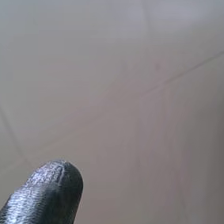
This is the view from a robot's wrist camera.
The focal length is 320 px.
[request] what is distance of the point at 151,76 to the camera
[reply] 409 mm.
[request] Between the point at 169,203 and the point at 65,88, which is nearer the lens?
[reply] The point at 65,88.
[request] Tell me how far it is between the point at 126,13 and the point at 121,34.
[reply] 23 mm.
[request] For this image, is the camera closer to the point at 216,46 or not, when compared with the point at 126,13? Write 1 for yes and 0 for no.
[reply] 0
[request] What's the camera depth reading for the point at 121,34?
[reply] 366 mm.
